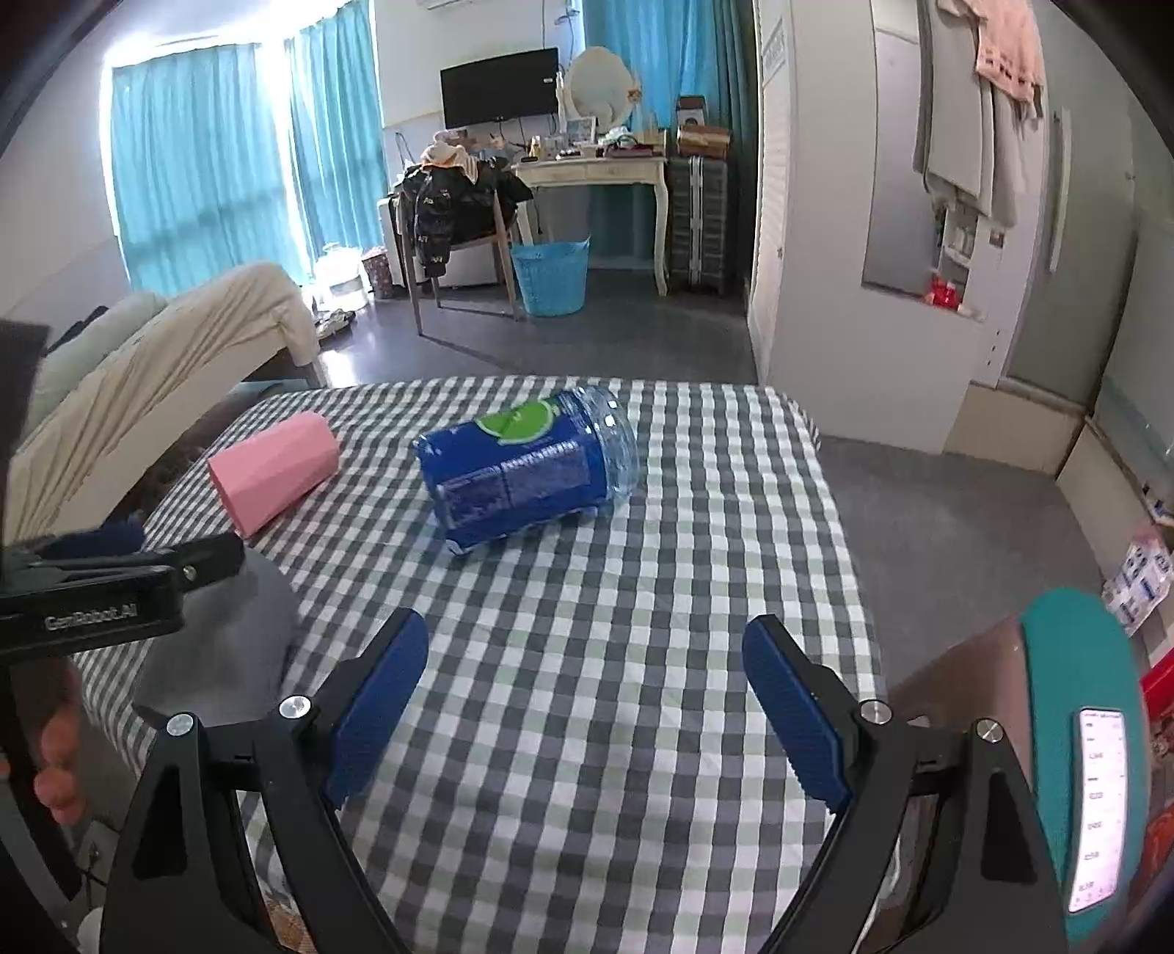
Prompt: If a claw at its widest opening fit the blue basket at [552, 273] with no room to spare, could it pick up the blue bottle at [556, 455]?
Response: yes

Prompt: Which would you need a bigger bag to carry, the blue bottle at [556, 455] or the blue basket at [552, 273]?
Response: the blue basket

